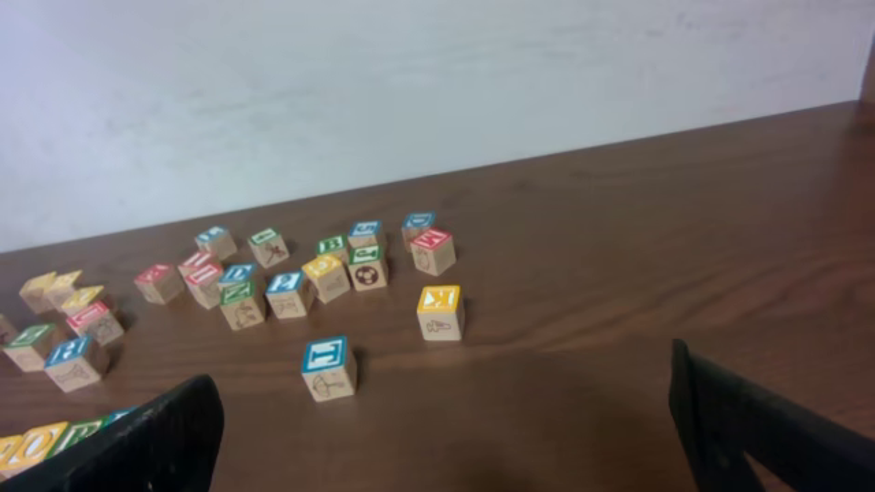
Q1. Starting above the cube at (77, 362), does the gripper need to move left in the image to reach the wooden block at (326, 272)?
A1. no

Q2. If the camera pans left, does the cube at (77, 362) leave the frame later or earlier than whatever is at the centre right now?
A2. later

